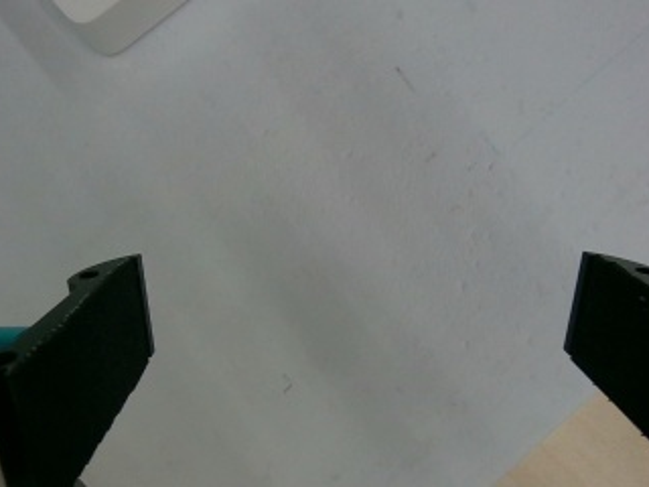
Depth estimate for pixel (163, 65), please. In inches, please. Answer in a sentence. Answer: The camera is 7.9 inches from pixel (163, 65).
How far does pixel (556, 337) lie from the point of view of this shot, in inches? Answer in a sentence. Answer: That's 8.3 inches.
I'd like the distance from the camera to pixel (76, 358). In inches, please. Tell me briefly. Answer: Roughly 2.7 inches from the viewpoint.
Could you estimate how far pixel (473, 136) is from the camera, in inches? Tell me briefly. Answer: Maybe 8.3 inches.
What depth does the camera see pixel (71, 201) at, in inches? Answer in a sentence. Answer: The camera is 7.7 inches from pixel (71, 201).
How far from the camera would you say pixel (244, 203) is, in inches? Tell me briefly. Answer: Approximately 7.9 inches.
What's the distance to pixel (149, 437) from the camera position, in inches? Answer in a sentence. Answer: The depth is 7.7 inches.
